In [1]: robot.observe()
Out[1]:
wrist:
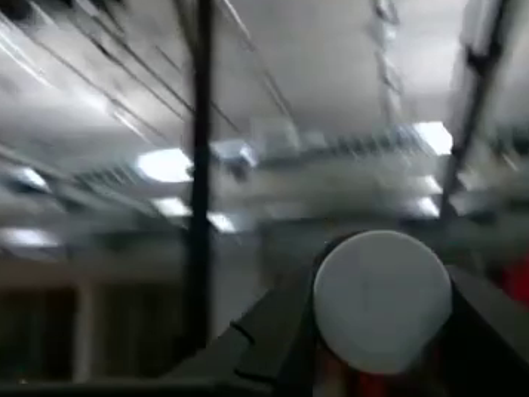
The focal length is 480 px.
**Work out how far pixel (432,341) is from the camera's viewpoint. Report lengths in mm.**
The camera is 87 mm from pixel (432,341).

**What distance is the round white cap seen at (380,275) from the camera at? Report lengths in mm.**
It's 91 mm away.

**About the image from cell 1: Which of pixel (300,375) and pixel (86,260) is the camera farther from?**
Pixel (86,260), by depth.

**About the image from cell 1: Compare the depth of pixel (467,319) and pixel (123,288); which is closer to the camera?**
Pixel (467,319), by the look of it.

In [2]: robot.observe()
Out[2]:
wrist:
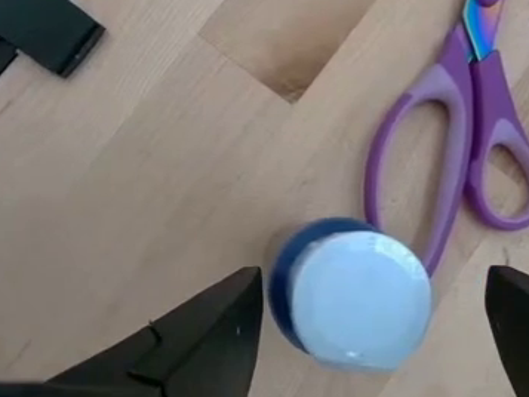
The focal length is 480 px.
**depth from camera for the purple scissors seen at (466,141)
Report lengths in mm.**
Somewhere near 181 mm.

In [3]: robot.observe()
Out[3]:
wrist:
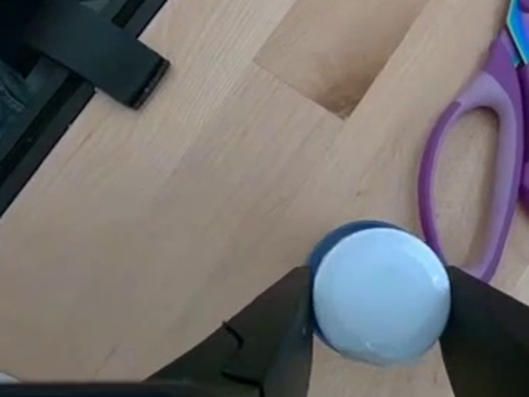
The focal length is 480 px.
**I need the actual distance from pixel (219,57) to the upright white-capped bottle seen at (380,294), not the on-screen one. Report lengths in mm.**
It's about 147 mm.

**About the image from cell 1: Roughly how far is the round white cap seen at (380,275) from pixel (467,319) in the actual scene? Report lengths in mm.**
Straight line: 18 mm.

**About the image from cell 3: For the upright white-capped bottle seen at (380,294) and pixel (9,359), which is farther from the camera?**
Farther: pixel (9,359)

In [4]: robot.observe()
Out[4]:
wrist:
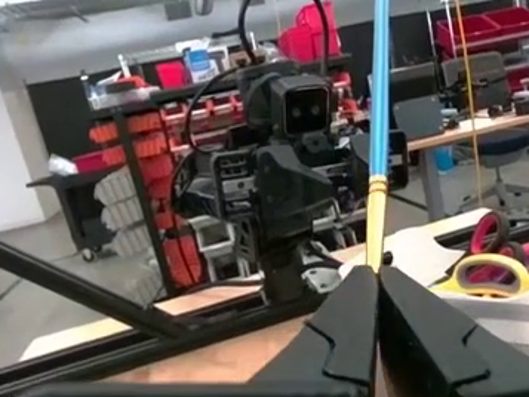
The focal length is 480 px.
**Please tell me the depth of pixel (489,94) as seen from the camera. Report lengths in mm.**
2883 mm, roughly.

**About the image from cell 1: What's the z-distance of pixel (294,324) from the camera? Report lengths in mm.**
Close to 76 mm.

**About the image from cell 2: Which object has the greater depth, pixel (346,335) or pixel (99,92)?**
Looks like pixel (99,92).

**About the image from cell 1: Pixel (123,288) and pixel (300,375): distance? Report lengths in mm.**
That's roughly 3931 mm.

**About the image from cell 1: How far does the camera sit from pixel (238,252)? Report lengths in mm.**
3925 mm.

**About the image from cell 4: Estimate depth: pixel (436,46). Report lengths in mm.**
It's about 4866 mm away.

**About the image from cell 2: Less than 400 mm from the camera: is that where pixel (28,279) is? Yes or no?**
Yes

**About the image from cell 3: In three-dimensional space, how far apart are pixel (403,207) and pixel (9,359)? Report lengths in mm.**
approx 168 mm

